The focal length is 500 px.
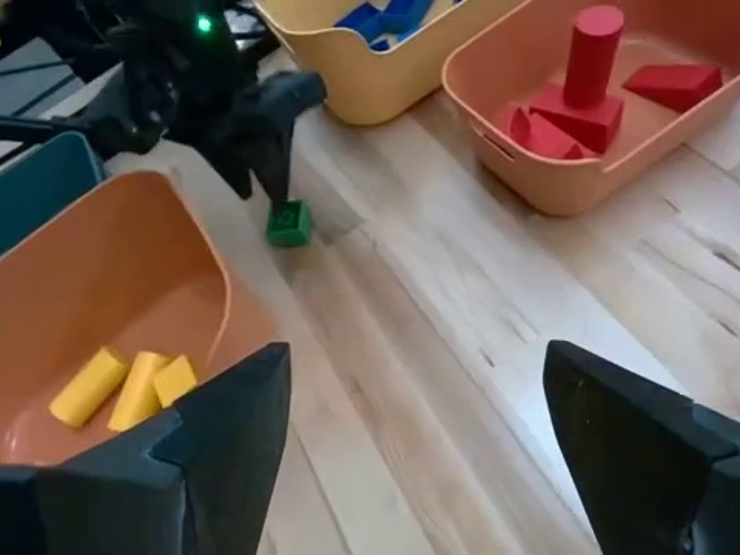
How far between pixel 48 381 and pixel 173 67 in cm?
29.1

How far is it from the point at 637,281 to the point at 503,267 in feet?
0.286

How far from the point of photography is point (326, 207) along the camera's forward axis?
1.447 ft

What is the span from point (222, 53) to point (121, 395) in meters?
0.255

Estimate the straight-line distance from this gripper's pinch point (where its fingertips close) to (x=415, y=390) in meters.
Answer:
0.236

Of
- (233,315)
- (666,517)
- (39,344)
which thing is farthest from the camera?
(39,344)

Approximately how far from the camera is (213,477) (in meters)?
0.067

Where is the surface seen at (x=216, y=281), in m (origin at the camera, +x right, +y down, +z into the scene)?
(-0.133, 0.003, 0.430)

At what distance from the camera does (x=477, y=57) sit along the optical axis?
0.378m

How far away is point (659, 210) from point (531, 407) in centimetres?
16.8

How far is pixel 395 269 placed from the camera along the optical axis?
0.389 m

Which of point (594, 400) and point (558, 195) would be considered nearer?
point (594, 400)

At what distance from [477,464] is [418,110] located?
0.316 m

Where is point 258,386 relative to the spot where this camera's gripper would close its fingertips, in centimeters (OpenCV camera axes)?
(-2.8, -0.1, -2.6)

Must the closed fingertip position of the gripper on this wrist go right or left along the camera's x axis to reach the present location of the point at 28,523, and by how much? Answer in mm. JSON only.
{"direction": "left", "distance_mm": 35}

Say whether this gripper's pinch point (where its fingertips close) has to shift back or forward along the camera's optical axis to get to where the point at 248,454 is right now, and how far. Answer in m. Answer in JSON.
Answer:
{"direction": "back", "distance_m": 0.030}

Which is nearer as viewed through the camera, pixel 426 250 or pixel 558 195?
pixel 558 195

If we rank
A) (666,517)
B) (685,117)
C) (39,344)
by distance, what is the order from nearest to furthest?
(666,517), (685,117), (39,344)

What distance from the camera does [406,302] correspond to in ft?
1.219

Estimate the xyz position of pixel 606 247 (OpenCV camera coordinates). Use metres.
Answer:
(0.164, -0.021, 0.346)

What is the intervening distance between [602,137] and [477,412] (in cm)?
21.9

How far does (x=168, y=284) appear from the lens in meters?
0.426

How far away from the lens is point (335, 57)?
38.8 cm

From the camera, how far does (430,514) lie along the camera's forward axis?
29.7 centimetres

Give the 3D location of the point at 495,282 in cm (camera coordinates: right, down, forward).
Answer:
(9.0, 0.4, 35.8)

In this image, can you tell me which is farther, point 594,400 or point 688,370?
point 688,370

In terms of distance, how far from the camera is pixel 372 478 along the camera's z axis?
1.041 ft
